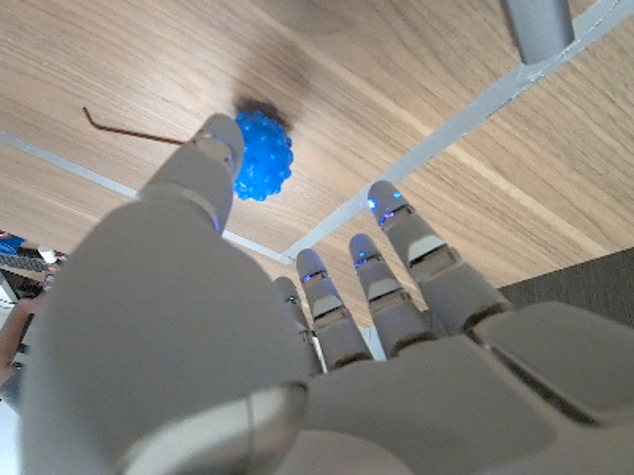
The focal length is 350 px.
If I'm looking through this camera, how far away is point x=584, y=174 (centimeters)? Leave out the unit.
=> 27.9
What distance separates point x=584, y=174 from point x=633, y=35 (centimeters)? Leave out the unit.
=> 9.4
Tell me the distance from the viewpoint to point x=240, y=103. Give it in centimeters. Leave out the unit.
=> 25.4
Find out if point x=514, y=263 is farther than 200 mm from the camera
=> Yes.
